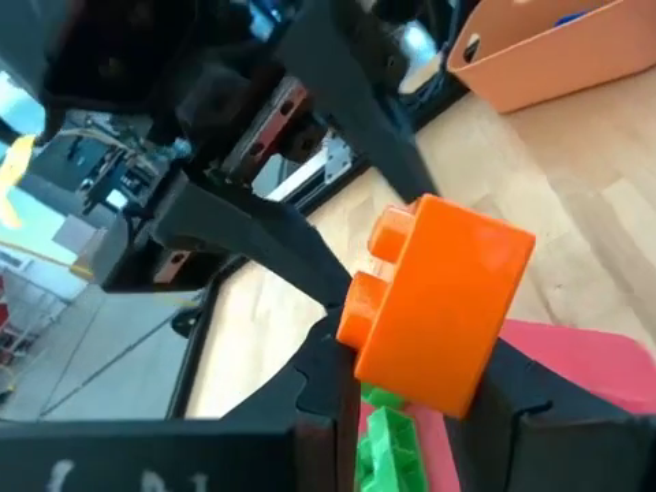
I want to know how far the orange block at (x=432, y=369) is from the camera. [m]
0.072 m
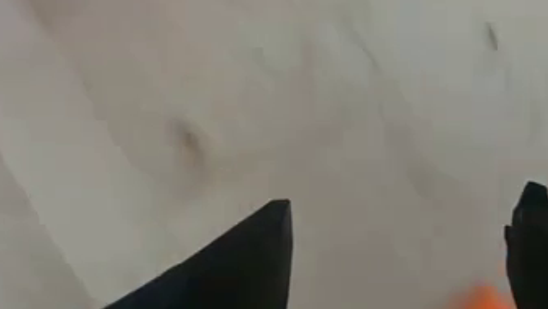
I want to know how far pixel (x=204, y=88) is from the camera. [m]
0.225 m
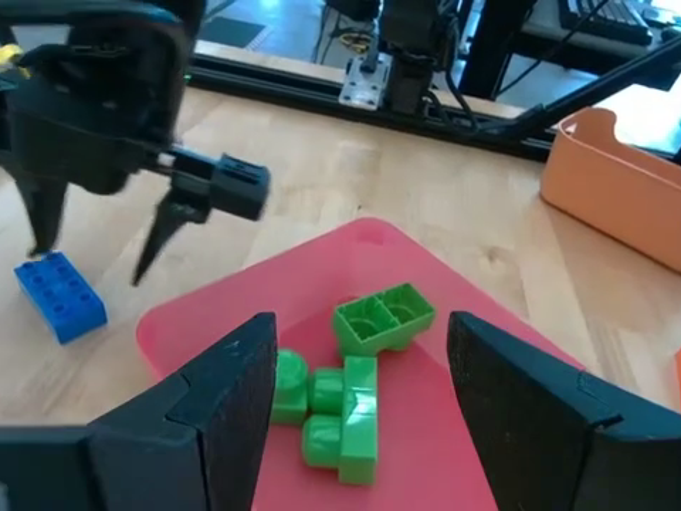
I want to know how far pixel (x=352, y=237) is from the camera. [m]
0.327 m
